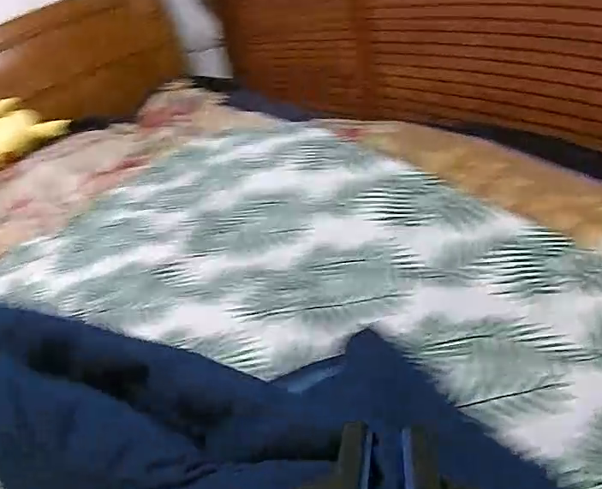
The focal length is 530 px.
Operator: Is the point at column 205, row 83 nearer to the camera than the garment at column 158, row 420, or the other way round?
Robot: the garment at column 158, row 420
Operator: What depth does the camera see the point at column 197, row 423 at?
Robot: roughly 15.5 centimeters
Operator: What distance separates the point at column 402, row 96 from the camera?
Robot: roughly 107.5 centimeters
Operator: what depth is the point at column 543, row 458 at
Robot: roughly 31.4 centimeters
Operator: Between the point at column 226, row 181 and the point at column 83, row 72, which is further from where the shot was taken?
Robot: the point at column 83, row 72
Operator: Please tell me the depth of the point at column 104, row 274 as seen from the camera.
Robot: roughly 74.3 centimeters
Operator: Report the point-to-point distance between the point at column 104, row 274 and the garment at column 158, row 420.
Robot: roughly 63.4 centimeters
